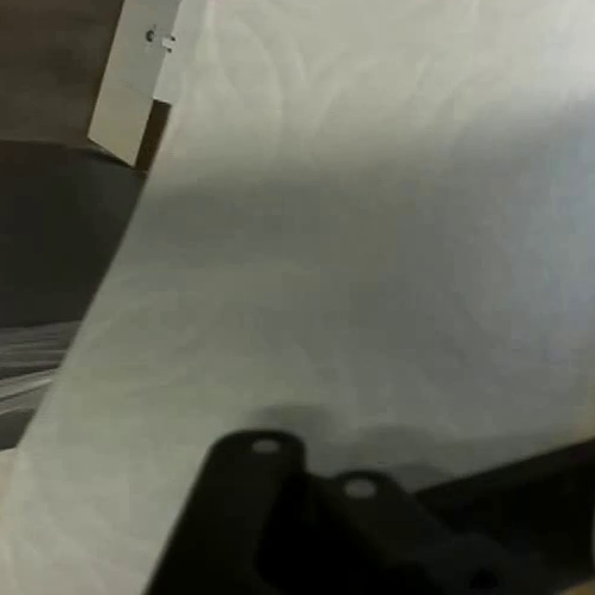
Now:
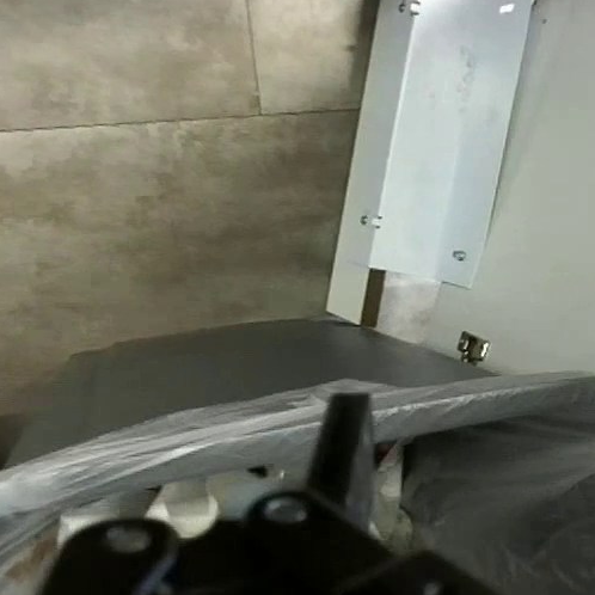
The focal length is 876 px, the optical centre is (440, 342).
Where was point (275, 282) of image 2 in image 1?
[20, 93]
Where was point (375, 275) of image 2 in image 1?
[159, 108]
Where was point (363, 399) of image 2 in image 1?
on the gripper
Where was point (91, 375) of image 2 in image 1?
out of view
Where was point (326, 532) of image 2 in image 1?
on the gripper
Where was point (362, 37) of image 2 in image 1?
out of view
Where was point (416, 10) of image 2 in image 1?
out of view
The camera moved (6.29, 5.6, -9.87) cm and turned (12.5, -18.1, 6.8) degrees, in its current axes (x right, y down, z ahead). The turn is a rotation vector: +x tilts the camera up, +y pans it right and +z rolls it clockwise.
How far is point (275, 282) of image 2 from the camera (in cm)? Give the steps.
Same point in image 1: (20, 93)
Lens distortion: small
Corrected for the turn = (20, 93) rotated by (-12.5, 18.1, -6.8) degrees = (320, 334)
Shift in y = 334 − 282 = 52 px
Pixels from centre = 334 − 342 = -8 px
Depth = (focal length × move down − pixels from centre × move ahead) / shift = (876 × 5.6 − (-8) × (-9.87)) / 52 = (4905.6 − 78.96) / 52 = 4826.64 / 52 = 92.8 cm
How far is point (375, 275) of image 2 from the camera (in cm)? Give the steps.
Same point in image 1: (159, 108)
Lens distortion: small
Corrected for the turn = (159, 108) rotated by (-12.5, 18.1, -6.8) degrees = (437, 328)
Shift in x = 437 − 375 = 62 px
Pixels from centre = 437 − 440 = -3 px
Depth = (focal length × move right − pixels from centre × move ahead) / shift = (876 × 6.29 − (-3) × (-9.87)) / 62 = (5510.04 − 29.61) / 62 = 5480.43 / 62 = 88.4 cm
